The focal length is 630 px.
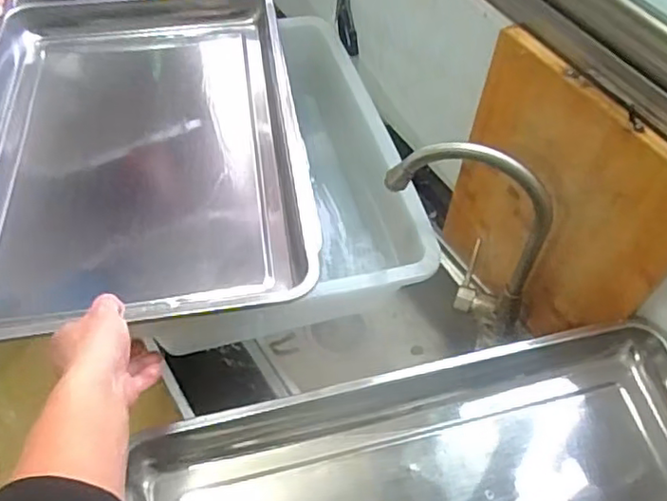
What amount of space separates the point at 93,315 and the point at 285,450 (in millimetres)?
242

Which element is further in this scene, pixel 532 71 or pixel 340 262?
pixel 340 262

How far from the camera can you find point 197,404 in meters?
0.80

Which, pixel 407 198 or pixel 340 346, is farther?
pixel 340 346

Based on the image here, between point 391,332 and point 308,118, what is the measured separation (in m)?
0.37

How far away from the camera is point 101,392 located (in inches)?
18.22

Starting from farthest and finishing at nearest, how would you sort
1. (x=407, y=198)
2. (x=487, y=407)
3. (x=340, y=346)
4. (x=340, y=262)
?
(x=340, y=346), (x=340, y=262), (x=407, y=198), (x=487, y=407)

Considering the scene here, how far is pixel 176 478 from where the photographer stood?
2.032 feet

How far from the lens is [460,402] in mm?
667

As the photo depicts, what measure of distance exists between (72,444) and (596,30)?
1.816 ft

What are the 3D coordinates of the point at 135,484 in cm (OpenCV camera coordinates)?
(-18.5, 21.9, 60.1)

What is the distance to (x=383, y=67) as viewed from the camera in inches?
34.53

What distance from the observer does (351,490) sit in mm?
619

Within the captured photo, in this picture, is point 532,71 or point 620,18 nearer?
point 620,18

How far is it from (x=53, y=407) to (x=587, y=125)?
20.24 inches

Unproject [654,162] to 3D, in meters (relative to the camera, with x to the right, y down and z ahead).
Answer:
(0.284, -0.078, 0.545)

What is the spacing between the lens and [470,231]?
861mm

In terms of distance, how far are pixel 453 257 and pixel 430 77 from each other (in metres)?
0.26

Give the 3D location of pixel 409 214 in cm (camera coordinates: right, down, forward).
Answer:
(9.6, -4.5, 78.9)

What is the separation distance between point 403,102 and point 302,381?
470 mm

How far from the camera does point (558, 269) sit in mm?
736

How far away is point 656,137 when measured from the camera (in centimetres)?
55.0

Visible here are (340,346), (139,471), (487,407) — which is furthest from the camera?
(340,346)
